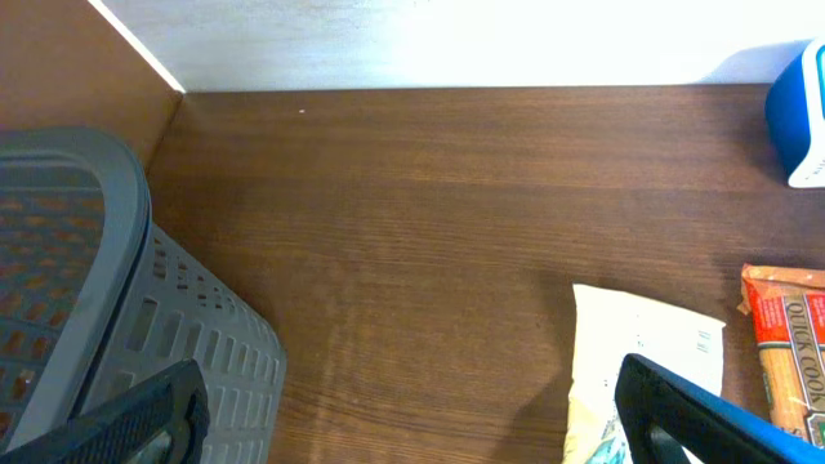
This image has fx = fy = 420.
**Question:** Which direction, left or right, aligns the end effector with the grey basket near (117, 309)? Tell me briefly.
**Answer:** Hmm, left.

